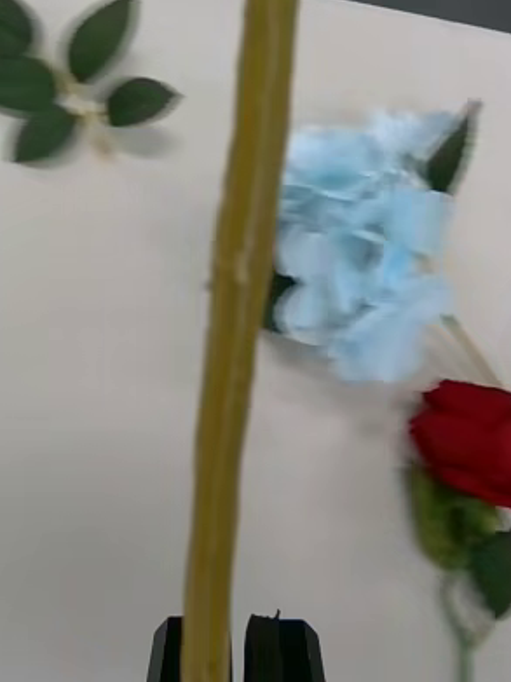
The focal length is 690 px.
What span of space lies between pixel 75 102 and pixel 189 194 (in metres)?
0.084

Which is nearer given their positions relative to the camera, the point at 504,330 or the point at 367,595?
the point at 367,595

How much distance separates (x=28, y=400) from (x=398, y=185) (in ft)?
0.722

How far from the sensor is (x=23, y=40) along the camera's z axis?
1.220ft

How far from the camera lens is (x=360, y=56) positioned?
1.645ft

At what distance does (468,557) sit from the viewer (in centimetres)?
39.8

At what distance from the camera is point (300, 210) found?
0.386 metres

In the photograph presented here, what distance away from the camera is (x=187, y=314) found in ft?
1.249

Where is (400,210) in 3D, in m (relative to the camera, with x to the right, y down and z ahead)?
(0.075, -0.068, 0.352)

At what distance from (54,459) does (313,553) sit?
5.74 inches

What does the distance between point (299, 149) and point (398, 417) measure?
17.3 centimetres

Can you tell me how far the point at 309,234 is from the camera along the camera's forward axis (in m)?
0.364

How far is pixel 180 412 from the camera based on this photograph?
1.194 feet

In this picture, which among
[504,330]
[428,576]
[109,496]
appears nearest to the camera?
[109,496]

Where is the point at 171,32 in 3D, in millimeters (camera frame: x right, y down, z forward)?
(-54, -202, 431)

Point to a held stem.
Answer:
(245, 262)

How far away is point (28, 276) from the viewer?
34.8 cm

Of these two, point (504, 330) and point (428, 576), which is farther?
point (504, 330)
